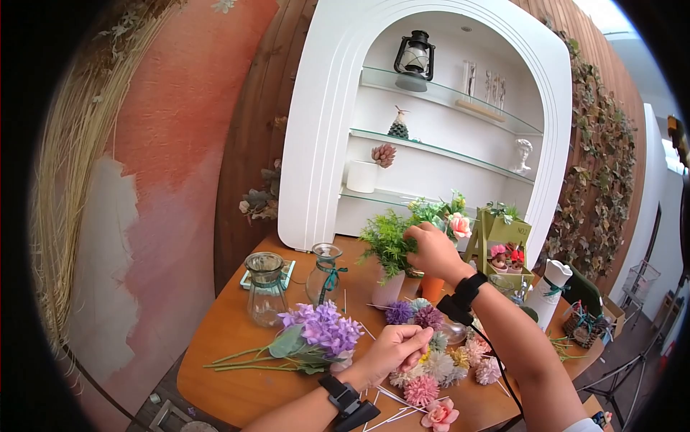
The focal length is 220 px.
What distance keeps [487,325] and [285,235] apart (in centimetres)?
63.1

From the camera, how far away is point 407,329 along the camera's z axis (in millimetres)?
289

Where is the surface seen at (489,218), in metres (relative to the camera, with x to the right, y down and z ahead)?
(0.402, -0.021, 0.606)

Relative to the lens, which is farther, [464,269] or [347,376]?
[464,269]

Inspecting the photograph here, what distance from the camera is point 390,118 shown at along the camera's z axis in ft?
2.46

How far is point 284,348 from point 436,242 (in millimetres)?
316

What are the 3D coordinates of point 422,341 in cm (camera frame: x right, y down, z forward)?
(8.5, 15.9, 26.5)

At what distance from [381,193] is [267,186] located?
1.426ft

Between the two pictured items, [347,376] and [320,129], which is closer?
[347,376]

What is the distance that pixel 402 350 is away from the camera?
0.25m

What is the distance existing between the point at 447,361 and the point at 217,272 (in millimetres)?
1129

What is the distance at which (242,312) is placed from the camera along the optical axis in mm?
392

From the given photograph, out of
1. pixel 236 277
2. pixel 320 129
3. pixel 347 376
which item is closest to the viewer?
pixel 347 376

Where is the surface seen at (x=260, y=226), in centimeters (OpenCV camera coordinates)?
(-44.8, 0.3, 91.4)

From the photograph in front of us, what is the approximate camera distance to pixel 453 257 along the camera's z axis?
343 mm

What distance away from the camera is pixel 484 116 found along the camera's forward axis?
0.71 metres

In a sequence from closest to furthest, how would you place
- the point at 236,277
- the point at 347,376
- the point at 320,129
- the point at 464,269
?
the point at 347,376
the point at 464,269
the point at 236,277
the point at 320,129

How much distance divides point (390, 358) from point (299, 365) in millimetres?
173

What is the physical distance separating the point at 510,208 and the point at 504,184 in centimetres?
29.8

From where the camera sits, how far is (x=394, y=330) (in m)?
0.29

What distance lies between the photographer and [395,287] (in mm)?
506

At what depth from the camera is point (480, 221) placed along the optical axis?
0.64 meters

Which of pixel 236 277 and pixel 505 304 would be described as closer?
pixel 505 304
